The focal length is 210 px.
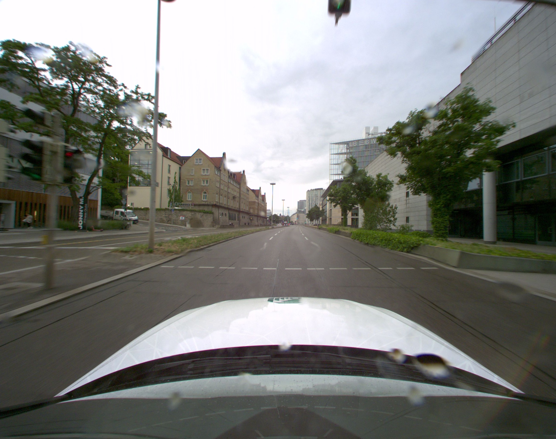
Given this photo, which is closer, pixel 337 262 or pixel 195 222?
pixel 337 262

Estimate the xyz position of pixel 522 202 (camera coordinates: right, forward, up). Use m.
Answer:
(16.93, 14.66, 1.08)

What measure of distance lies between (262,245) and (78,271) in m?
8.22

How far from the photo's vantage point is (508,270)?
247 inches

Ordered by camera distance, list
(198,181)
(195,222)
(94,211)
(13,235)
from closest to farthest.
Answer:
(13,235) < (94,211) < (195,222) < (198,181)

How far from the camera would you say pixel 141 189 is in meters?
47.5

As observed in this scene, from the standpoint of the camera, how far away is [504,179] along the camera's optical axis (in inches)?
596

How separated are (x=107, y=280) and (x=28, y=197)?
2998cm

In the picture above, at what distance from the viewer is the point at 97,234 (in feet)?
66.4

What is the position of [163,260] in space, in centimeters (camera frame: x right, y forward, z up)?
(-422, 744, -151)

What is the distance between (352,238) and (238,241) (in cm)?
866

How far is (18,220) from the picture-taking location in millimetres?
22237

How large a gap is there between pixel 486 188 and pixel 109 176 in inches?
3017

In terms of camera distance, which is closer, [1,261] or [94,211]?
[1,261]

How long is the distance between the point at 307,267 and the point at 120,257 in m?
7.03

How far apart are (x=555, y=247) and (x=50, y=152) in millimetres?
22998

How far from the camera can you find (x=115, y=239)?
16405 millimetres

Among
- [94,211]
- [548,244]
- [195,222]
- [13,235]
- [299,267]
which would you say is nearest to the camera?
[299,267]

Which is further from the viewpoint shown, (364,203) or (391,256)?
(364,203)

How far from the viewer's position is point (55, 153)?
4499 millimetres

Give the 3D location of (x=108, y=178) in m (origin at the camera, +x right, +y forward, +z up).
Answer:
(-48.10, 57.78, 10.95)

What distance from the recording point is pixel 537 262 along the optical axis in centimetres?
619

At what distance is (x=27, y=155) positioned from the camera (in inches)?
159
